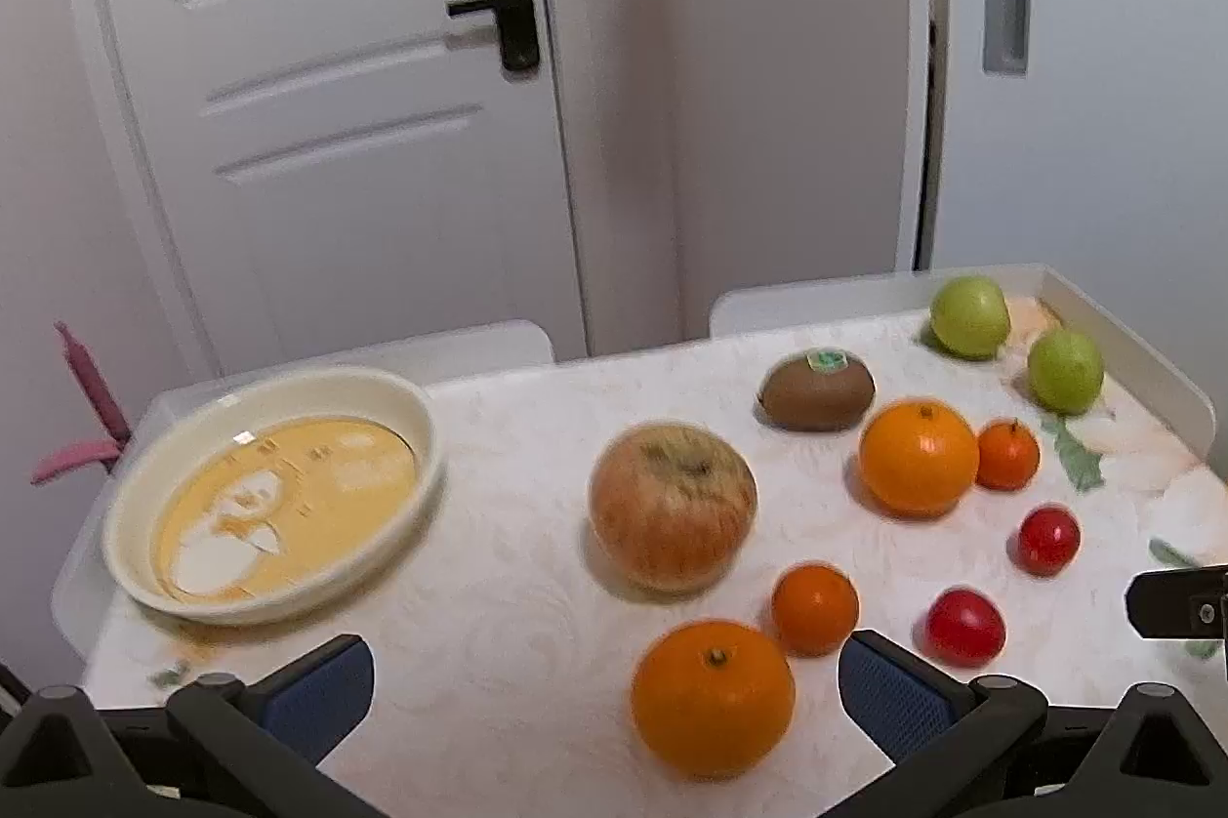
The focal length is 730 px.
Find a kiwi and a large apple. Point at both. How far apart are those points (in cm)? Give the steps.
Kiwi: at (817, 389), depth ≈ 37.9 cm
Large apple: at (673, 507), depth ≈ 28.0 cm
Difference in the image plane ≈ 10.5 cm
Depth difference = 37.9 - 28.0 = 9.9 cm
Distance = sqrt(difference in the image plane^2 + depth difference^2) = sqrt(10.5^2 + 9.9^2) = 14.4 cm
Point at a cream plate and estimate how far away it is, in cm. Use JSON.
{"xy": [129, 521], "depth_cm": 34.2}
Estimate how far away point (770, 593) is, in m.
0.31
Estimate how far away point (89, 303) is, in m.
0.95
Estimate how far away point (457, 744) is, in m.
0.27
